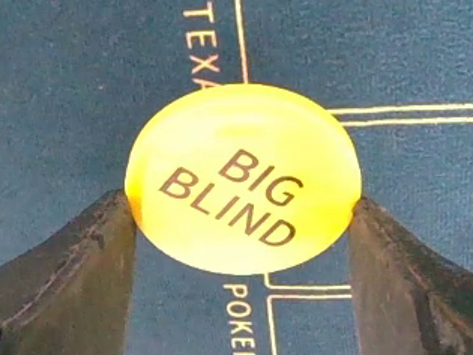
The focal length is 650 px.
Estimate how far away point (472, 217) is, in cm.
18.9
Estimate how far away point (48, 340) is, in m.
0.083
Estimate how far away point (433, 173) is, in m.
0.183
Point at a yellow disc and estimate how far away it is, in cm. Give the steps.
Pixel: (242, 172)
Endpoints: (126, 179), (361, 179)
Size in the image = 361 - 126 = 235 px
Physical size: about 4.9 cm
Distance from the camera = focal length * physical size / size in the image = 650 * 4.9 / 235 = 13.6 cm
